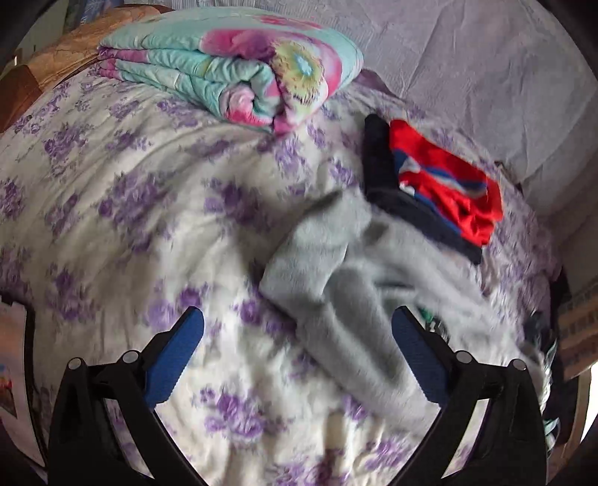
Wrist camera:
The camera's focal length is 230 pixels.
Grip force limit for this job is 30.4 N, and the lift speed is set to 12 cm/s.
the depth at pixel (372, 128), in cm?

35.3cm.

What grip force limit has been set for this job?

30.4 N

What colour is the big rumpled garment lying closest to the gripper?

The rumpled garment is grey.

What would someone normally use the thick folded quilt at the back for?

It is normally used to keep a person warm while they sleep.

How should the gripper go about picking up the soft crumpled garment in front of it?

Pinch a raised fold of the fabric gently and lift slowly so it doesn't snag the bedding underneath.

